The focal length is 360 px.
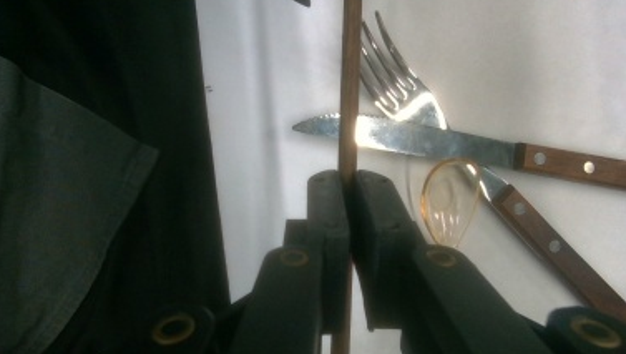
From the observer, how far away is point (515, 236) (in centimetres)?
18.1

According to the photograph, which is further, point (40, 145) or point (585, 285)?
point (40, 145)

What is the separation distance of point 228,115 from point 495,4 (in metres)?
0.141

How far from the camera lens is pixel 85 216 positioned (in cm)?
20.4

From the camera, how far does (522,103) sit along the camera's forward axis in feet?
0.589

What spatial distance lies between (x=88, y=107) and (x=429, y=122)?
0.601ft

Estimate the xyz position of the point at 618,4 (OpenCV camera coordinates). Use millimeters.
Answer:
(158, -90, 185)

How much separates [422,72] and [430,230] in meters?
0.076

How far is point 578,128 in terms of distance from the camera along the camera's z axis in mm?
184

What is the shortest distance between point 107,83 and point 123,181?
0.180 feet

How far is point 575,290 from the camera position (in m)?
0.180

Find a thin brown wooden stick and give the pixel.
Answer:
(349, 75)

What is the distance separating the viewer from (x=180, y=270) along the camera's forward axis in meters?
0.209

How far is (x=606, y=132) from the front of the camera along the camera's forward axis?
7.33 inches

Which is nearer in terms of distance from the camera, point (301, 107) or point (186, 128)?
point (301, 107)

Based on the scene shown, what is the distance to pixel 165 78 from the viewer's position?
7.39 inches

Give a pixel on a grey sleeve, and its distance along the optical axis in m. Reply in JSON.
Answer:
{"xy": [39, 200], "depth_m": 0.200}

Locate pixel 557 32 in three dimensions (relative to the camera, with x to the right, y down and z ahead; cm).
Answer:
(12.4, -7.3, 18.1)
